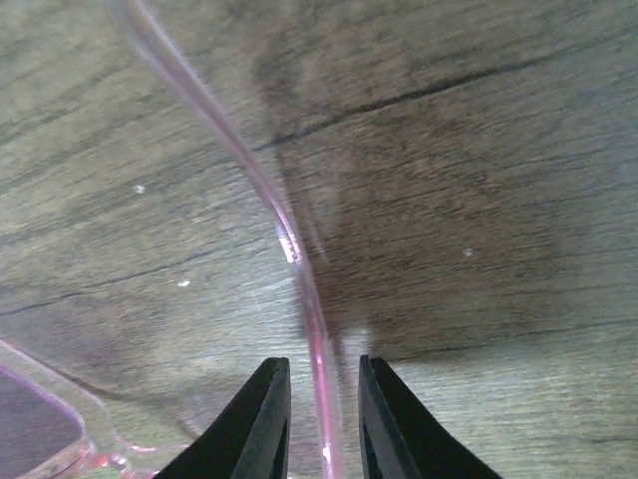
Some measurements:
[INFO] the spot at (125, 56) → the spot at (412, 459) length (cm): 9.4
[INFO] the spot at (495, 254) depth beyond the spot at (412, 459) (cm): 2.9
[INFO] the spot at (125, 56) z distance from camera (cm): 8.3
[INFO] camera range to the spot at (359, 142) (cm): 8.0
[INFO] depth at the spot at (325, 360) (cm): 10.6
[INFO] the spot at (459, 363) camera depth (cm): 9.6
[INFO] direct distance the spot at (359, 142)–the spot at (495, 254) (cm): 3.8
